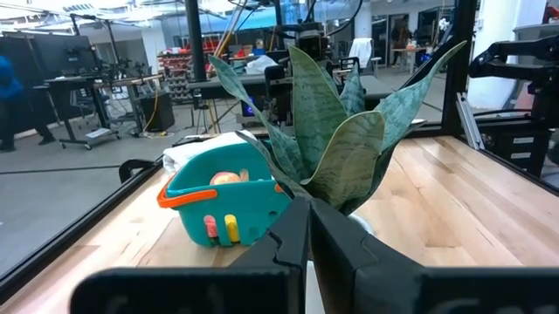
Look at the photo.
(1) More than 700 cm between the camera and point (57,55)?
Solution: No
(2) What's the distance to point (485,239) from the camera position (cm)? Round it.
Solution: That's 37 cm.
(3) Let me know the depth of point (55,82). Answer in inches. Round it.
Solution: That's 139 in.
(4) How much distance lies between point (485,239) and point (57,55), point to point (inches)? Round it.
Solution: roughly 185 in
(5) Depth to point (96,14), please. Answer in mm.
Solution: I'd estimate 4306 mm.
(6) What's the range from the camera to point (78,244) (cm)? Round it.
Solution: It's about 44 cm away.
